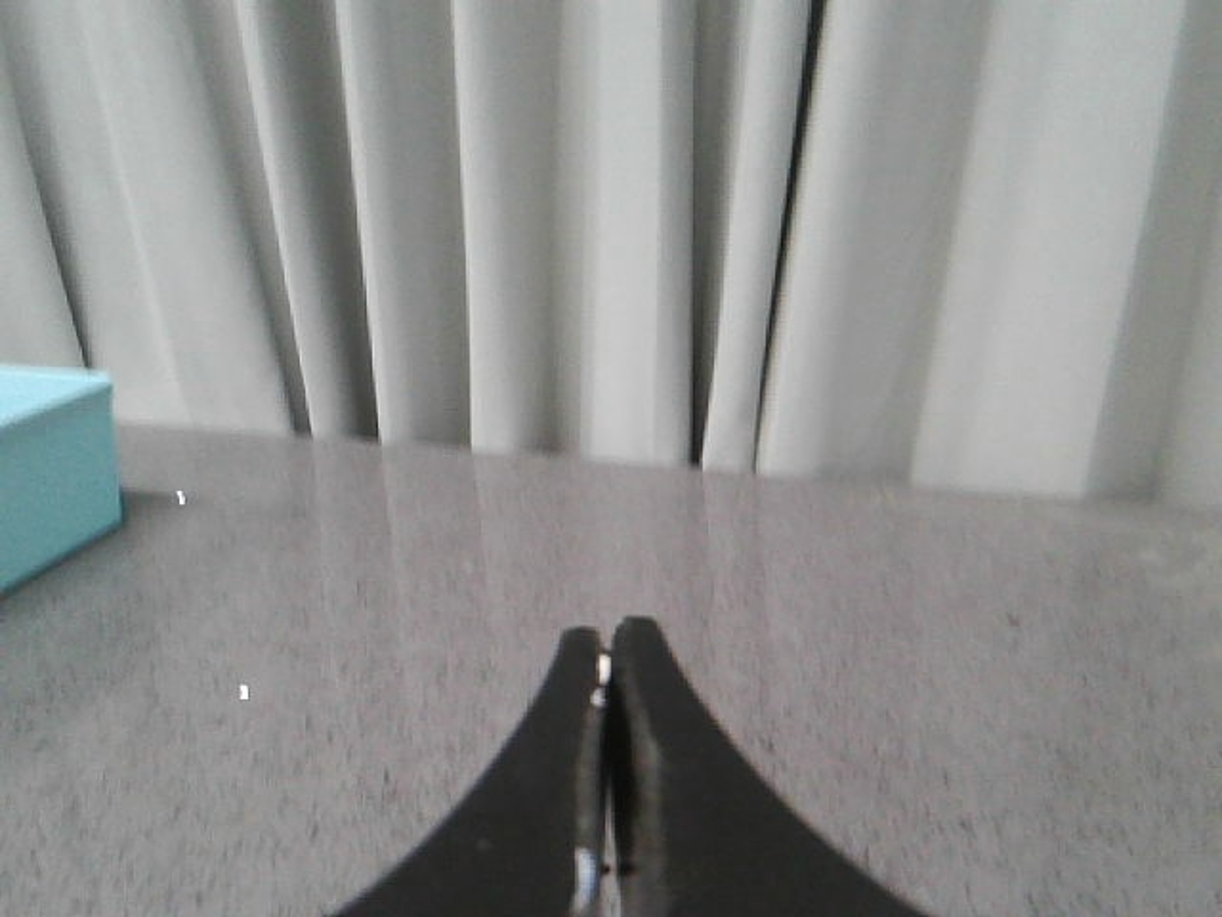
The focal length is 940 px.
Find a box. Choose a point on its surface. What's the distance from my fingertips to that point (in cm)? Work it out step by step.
Where the fingertips would meet: at (629, 694), depth ~ 11.7 cm
Box: at (58, 425), depth ~ 58.1 cm
Ahead = object depth - fingertip depth = 58.1 - 11.7 = 46.4 cm
Right of the fingertips ~ -33.8 cm
Down from the fingertips ~ -3.9 cm
Distance = sqrt(ahead**2 + right**2 + down**2) = sqrt(46.4**2 + (-33.8)**2 + (-3.9)**2) = 57.5 cm
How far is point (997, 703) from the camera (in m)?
0.456
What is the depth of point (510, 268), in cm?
74.2
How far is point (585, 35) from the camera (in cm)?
65.7
